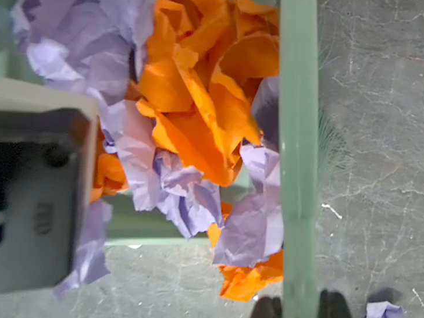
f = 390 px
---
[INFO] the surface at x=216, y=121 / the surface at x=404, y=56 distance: 12 centimeters
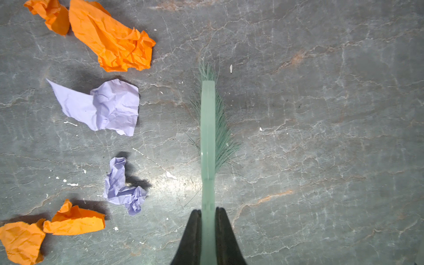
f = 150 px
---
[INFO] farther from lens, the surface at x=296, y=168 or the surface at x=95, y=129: The surface at x=296, y=168
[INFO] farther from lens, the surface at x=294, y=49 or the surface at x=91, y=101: The surface at x=294, y=49
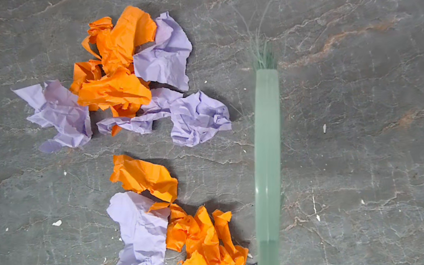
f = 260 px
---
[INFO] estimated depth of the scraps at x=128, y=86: 32 centimeters
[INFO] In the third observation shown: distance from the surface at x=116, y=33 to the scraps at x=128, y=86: 6 centimeters
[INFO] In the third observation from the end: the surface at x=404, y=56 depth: 20 centimeters
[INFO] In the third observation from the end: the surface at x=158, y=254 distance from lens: 25 centimeters
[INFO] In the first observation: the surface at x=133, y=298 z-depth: 26 centimeters
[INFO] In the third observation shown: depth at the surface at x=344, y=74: 27 centimeters
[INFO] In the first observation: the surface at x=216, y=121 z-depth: 17 centimeters
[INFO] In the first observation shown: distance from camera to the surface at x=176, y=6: 17 centimeters
